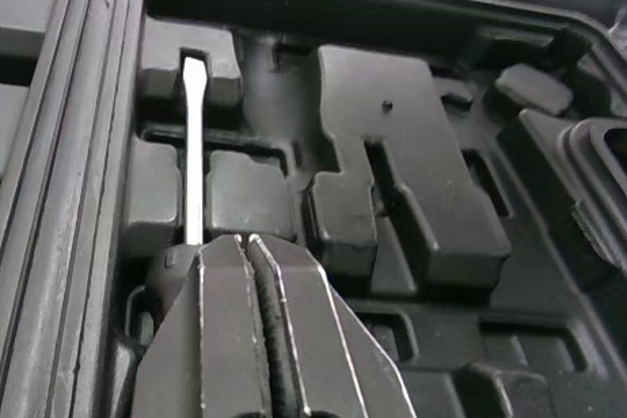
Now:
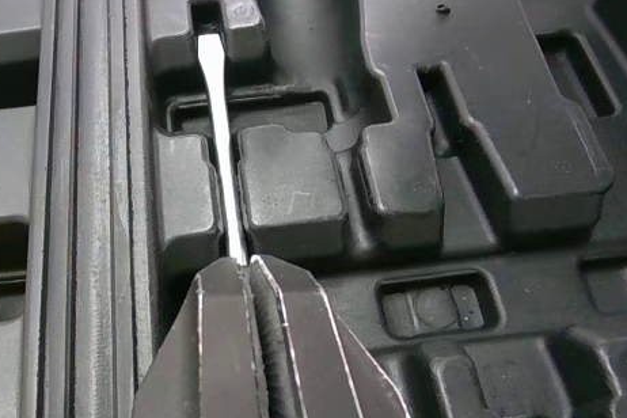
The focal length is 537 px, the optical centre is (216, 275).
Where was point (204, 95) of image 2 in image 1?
[179, 125]
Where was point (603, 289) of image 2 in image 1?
[496, 349]
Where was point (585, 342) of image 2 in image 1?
[484, 373]
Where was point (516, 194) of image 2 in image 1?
[435, 248]
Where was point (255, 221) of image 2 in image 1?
[215, 224]
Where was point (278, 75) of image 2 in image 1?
[245, 128]
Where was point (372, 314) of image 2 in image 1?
hidden
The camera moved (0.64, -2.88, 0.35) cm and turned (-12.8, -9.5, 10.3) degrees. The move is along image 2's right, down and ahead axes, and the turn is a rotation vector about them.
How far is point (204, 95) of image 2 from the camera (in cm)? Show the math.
In image 1: (179, 125)
Lens distortion: small
With the camera's turn undone = (179, 125) rotated by (12.8, 9.5, -10.3) degrees = (229, -13)
Shift in y = -13 - 95 = -108 px
Pixels from centre = -13 - 275 = -288 px
Depth = (focal length * move down - pixels from centre * move ahead) / shift = (537 * (-2.88) - (-288) * 0.35) / (-108) = (-1546.56 - (-100.8)) / (-108) = -1445.76 / (-108) = 13.4 cm
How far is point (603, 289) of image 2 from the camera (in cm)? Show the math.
In image 1: (496, 349)
Lens distortion: too large to triangulate
Depth by eye ≈ 12.0 cm
